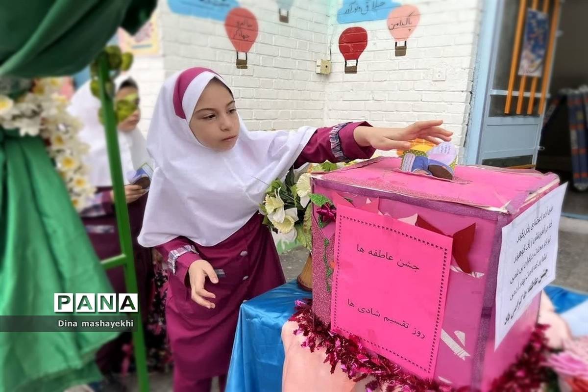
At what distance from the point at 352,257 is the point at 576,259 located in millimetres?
1655

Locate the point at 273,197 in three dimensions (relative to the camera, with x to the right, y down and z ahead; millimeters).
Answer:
(-43, 3, 810)

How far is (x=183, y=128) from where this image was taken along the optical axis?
807 millimetres

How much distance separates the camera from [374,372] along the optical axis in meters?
0.60

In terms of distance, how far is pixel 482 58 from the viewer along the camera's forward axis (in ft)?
4.53

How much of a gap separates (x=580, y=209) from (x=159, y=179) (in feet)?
9.93

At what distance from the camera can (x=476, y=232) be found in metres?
0.46

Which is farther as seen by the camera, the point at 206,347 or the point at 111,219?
the point at 206,347

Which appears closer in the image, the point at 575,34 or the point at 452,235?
the point at 452,235

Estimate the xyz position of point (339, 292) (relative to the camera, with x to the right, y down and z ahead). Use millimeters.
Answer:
(76, 160, 636)

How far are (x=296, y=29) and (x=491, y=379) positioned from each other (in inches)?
56.6

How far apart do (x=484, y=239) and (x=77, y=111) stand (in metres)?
0.53

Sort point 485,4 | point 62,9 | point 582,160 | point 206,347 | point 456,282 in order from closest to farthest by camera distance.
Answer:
point 62,9 → point 456,282 → point 206,347 → point 485,4 → point 582,160

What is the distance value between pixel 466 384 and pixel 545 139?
2.65m

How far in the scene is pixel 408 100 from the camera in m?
1.80

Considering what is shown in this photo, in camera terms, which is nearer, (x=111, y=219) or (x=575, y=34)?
(x=111, y=219)

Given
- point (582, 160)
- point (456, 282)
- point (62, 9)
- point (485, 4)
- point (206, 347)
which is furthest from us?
point (582, 160)

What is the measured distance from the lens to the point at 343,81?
185 cm

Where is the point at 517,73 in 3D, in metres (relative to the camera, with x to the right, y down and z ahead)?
(0.60, -0.33, 1.04)

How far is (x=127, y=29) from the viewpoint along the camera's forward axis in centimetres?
52

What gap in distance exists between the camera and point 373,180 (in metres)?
0.58

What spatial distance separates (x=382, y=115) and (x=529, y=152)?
71cm

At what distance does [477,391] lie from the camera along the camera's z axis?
511 millimetres
